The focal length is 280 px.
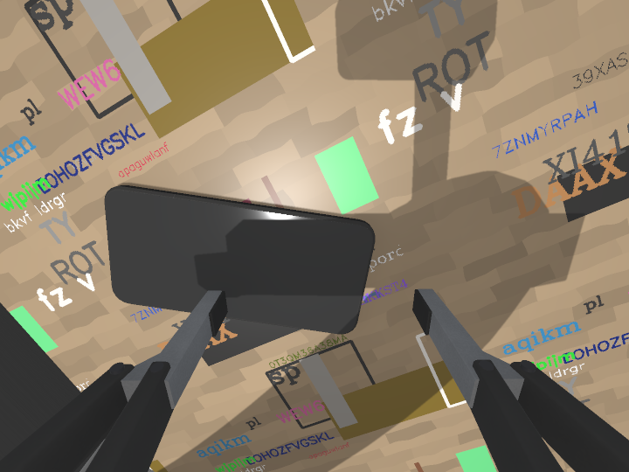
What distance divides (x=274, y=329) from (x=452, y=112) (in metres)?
0.169

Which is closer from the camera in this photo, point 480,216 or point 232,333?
point 480,216

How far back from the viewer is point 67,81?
0.152 m

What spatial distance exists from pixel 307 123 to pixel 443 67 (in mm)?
73

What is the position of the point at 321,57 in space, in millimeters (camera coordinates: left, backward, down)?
(-3, -144, -91)

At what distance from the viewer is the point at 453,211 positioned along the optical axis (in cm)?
16.5

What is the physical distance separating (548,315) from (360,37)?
0.201 meters

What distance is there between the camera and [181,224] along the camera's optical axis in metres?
0.165

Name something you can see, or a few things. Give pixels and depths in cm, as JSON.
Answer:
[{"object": "phone", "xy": [238, 258], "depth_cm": 17.0}]

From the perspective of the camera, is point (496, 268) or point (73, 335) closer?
point (496, 268)

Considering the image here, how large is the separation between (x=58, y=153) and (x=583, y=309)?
1.092 ft

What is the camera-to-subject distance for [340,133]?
15.4 centimetres

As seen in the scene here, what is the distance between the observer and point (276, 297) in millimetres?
177

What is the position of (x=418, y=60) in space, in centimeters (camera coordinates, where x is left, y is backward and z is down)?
(-5.2, -14.3, -8.8)

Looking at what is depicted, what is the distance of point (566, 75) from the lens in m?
0.142

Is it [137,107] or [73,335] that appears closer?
[137,107]

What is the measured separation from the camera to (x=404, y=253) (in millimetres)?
173

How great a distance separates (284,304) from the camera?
178 mm
